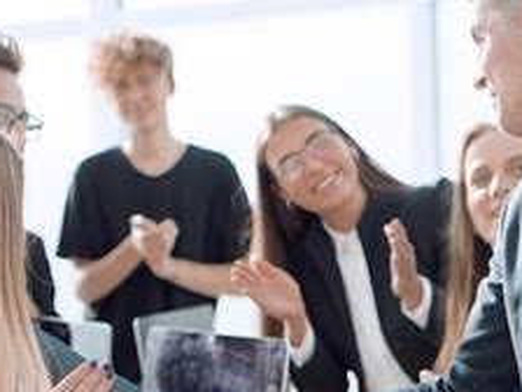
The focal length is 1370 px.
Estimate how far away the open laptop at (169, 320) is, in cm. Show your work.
Edges: (135, 343), (213, 327)
Actual size ≈ 17.5 cm
Apparent size = √((213 - 135)² + (343 - 327)²) = 80 px
Distance = focal length · actual size / apparent size = 1370 · 17.5 / 80 = 299.7 cm
